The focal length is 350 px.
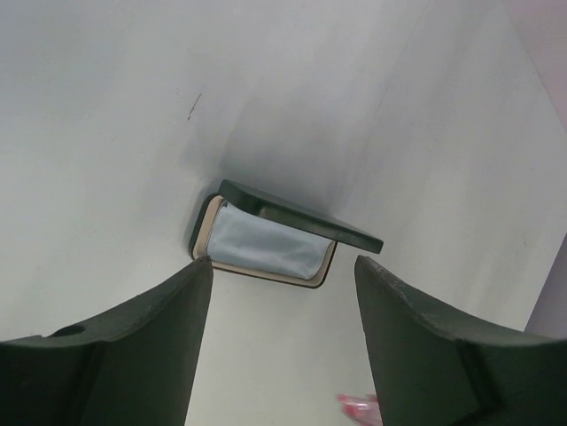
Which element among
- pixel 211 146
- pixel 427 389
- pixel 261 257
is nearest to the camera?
pixel 427 389

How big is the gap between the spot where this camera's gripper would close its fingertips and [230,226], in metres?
0.195

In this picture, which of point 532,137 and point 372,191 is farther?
point 532,137

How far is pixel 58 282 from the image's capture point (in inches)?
10.66

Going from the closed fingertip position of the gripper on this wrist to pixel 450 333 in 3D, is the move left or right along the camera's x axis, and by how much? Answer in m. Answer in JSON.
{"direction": "right", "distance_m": 0.034}

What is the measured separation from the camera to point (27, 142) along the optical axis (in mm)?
242

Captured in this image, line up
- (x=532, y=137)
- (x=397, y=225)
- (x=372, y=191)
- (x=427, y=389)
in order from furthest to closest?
(x=532, y=137)
(x=397, y=225)
(x=372, y=191)
(x=427, y=389)

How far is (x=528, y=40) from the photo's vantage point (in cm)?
53.5

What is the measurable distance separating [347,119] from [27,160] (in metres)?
0.301

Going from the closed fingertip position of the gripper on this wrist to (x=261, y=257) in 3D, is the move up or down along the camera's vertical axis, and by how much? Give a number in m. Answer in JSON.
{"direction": "down", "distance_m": 0.026}

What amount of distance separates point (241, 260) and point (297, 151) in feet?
0.415

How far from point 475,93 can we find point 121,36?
47.4 centimetres

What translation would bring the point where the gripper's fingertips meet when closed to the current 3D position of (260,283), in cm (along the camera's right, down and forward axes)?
(-2.7, 5.5, 22.2)

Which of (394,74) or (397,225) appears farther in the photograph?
(397,225)

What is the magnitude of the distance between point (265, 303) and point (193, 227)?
122 mm

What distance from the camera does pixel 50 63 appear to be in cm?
24.0

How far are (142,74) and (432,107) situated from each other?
365 millimetres

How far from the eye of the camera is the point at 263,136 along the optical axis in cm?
33.9

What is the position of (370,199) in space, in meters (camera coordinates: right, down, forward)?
(0.105, -0.021, 0.433)

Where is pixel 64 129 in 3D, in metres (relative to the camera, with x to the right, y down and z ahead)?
(-0.164, -0.064, 0.252)

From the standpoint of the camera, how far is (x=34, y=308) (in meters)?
0.266

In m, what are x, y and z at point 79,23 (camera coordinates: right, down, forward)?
(-0.148, -0.137, 0.245)

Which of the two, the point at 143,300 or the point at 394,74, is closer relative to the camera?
the point at 143,300

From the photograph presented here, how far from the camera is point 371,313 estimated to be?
0.398 ft

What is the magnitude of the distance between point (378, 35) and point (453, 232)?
321 mm

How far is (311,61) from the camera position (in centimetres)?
35.1

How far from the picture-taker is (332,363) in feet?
1.499
